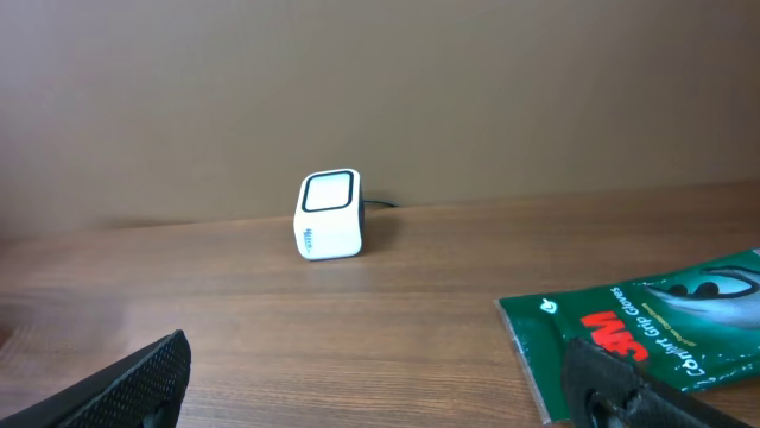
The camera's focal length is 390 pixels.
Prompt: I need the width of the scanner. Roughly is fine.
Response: 92 mm.

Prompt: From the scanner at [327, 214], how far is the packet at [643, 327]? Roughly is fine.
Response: 358 mm.

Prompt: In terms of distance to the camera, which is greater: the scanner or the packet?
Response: The scanner.

